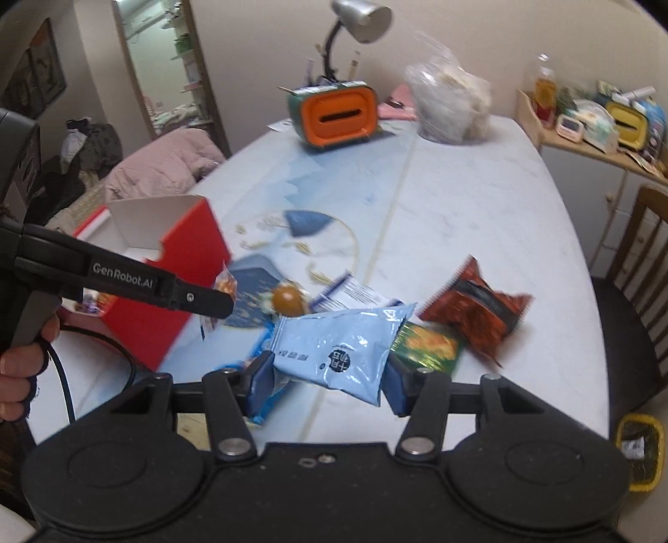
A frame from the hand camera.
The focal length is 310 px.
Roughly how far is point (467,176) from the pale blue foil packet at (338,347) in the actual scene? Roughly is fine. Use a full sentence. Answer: The Euclidean distance from point (467,176) to the pale blue foil packet at (338,347) measures 52 centimeters.
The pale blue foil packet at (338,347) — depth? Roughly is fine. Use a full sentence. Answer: From the viewpoint of this photo, the pale blue foil packet at (338,347) is 14 centimeters away.
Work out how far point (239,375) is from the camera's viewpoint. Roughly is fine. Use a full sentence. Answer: Point (239,375) sits 10 centimeters from the camera.
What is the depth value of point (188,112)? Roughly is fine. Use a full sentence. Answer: In this image, the depth of point (188,112) is roughly 310 centimeters.
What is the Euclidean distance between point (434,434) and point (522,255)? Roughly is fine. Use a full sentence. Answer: The 3D distance between point (434,434) and point (522,255) comes to 40 centimeters.
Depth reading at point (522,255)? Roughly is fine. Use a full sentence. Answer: Point (522,255) appears at a camera distance of 36 centimeters.
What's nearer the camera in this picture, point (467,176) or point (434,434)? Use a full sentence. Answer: Between point (467,176) and point (434,434), the one more in the foreground is point (434,434).
